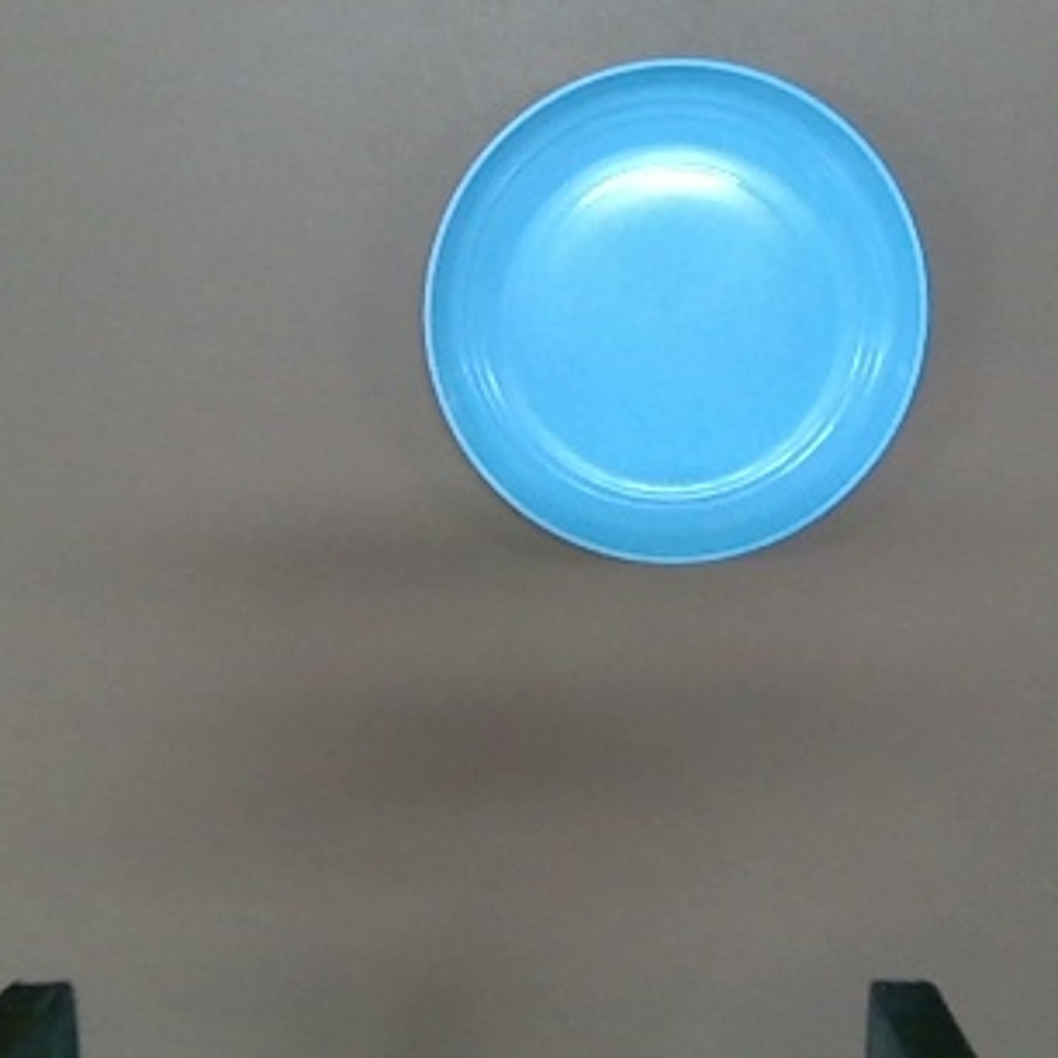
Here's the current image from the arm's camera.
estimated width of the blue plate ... 195mm
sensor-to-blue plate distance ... 537mm
